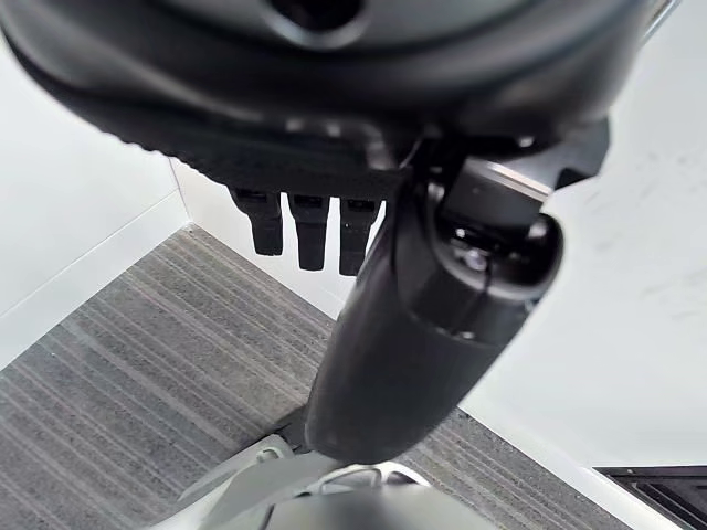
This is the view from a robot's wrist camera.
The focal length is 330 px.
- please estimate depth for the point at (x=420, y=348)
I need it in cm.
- The range from the camera to the point at (x=420, y=348) is 6.7 centimetres.
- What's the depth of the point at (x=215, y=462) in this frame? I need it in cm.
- The estimated depth of the point at (x=215, y=462) from the camera is 53.8 centimetres.
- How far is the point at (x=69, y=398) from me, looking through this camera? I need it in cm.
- The distance between the lens and the point at (x=69, y=398) is 53.0 centimetres.
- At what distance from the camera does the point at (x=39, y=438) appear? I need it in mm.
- The range from the camera to the point at (x=39, y=438) is 498 millimetres.
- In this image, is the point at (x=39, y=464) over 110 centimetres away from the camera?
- no
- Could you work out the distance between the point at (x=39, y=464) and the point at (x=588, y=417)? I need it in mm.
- The 3D distance between the point at (x=39, y=464) and the point at (x=588, y=417) comes to 785 millimetres.
